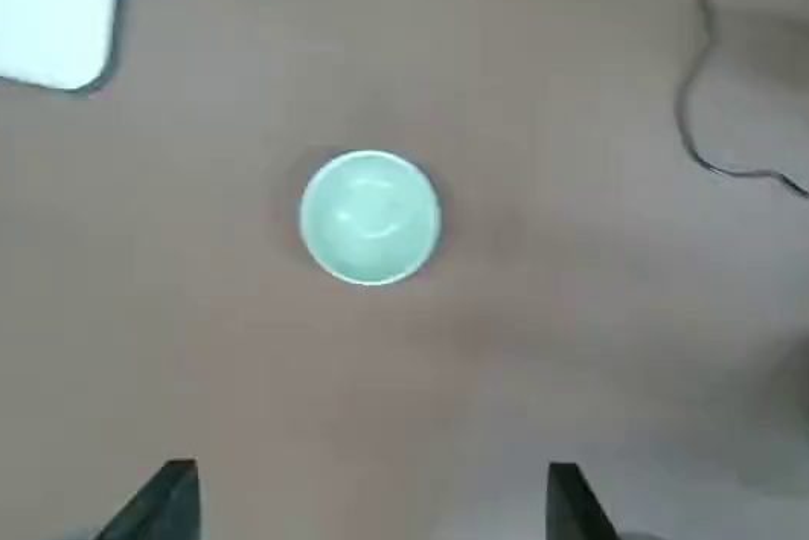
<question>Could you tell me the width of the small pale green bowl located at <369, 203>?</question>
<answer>about 12.7 centimeters</answer>
